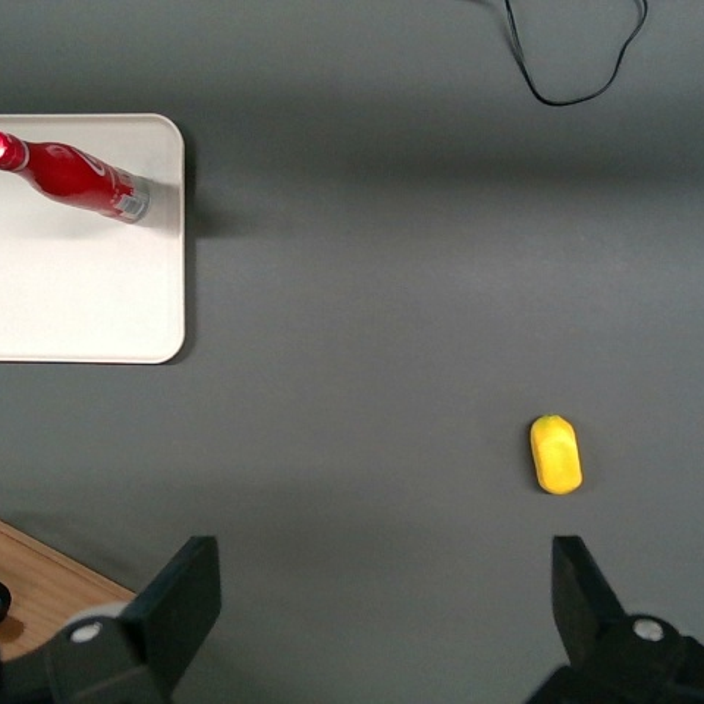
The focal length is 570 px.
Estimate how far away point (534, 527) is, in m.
0.611
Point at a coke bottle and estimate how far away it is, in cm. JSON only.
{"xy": [63, 172], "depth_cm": 48.0}
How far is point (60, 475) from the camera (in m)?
0.629
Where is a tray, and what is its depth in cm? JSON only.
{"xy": [57, 280], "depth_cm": 61.8}
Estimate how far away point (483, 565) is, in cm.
61.5
